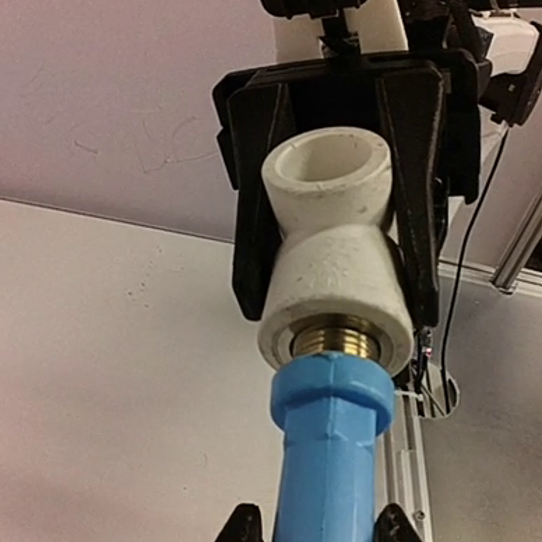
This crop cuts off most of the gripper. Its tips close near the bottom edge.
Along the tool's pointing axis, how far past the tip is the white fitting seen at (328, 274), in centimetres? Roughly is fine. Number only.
3

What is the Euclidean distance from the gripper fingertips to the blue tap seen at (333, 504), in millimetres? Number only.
19

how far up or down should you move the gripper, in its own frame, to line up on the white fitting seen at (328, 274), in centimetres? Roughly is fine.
up by 4

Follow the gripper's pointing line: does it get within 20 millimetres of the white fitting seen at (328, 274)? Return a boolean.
false

